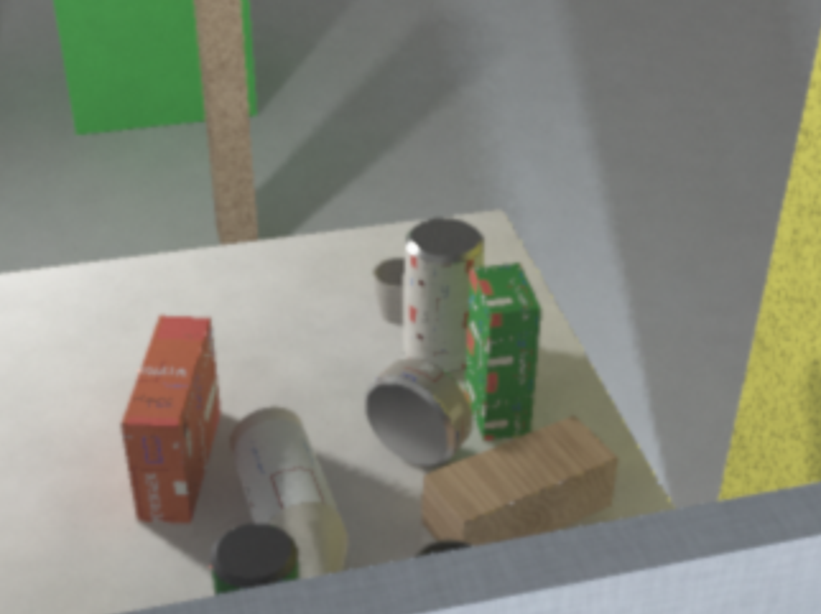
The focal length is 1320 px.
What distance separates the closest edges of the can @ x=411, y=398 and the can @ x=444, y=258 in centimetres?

7

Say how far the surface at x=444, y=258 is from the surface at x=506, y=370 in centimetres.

11

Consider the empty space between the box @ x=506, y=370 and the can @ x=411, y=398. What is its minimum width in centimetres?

2

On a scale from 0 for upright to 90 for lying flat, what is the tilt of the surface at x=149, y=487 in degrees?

0

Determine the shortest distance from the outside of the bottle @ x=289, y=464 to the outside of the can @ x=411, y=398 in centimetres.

5

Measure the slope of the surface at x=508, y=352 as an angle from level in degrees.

90

